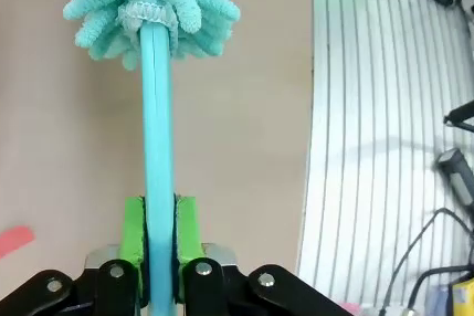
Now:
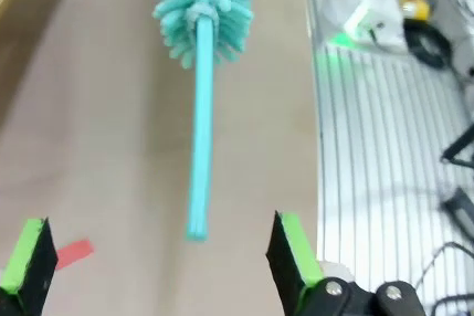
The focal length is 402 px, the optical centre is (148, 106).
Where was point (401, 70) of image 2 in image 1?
[407, 3]
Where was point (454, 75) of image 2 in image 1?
[462, 15]
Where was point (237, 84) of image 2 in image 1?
hidden
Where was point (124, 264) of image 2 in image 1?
[69, 254]
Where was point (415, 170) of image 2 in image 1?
[413, 122]
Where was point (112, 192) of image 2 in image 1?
[54, 164]
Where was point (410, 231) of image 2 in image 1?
[401, 193]
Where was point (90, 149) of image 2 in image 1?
[28, 107]
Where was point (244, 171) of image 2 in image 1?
[219, 136]
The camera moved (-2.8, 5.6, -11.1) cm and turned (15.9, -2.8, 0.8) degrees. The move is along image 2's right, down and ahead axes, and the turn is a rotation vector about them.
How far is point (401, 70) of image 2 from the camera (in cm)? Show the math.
In image 1: (407, 3)
Lens distortion: too large to triangulate
Depth ≈ 79.1 cm
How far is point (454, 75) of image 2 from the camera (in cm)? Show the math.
In image 1: (462, 15)
Lens distortion: too large to triangulate
Depth ≈ 79.7 cm
